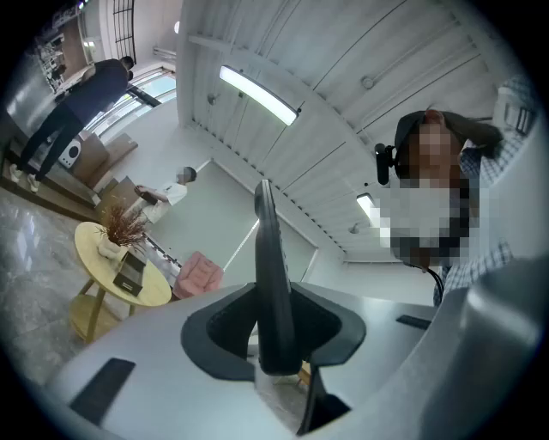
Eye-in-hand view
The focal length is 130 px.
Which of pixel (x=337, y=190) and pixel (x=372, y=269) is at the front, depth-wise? Pixel (x=337, y=190) sits closer.
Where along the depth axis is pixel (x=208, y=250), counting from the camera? Pixel (x=208, y=250) sits about 2.32 metres away.
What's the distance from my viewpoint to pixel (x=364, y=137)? It's roughly 1.20 metres from the lens.
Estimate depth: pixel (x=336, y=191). Close to 2.08 metres.
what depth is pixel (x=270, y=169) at I'd estimate 2.55 metres.
